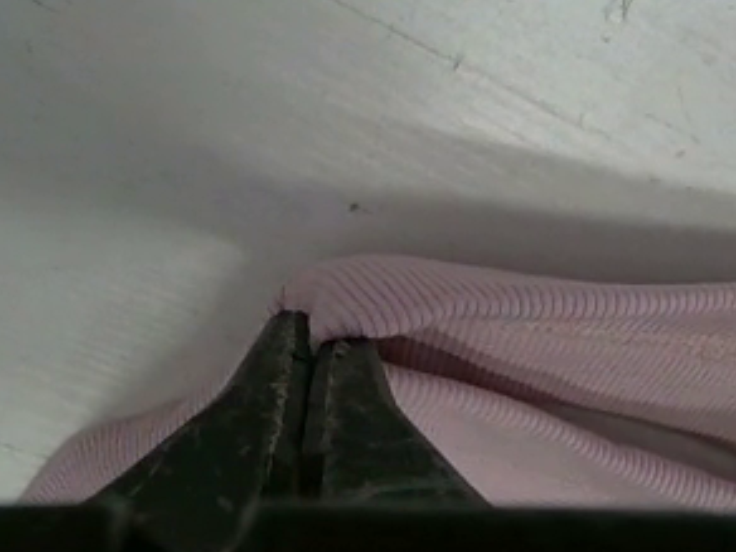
> What's the range from the camera to pixel x=432, y=477, in cm?
about 8.8 centimetres
> Depth estimate for pixel x=172, y=23, please. Measure in cm.
about 14.1 centimetres
> Give me the range from the camera to pixel x=238, y=323. Measure in cm.
about 17.2 centimetres
> How far away does pixel x=669, y=81 sit from the point where this was shot, in cm?
about 15.3 centimetres
> Find the difference in distance from the camera, pixel x=583, y=374 versus pixel x=364, y=129. Measure in cm.
about 2.4 centimetres
> Say the depth of pixel x=444, y=265. Measure in cm.
about 16.3 centimetres
> How far is pixel x=669, y=81 from pixel x=432, y=477, in cm?
about 9.1 centimetres
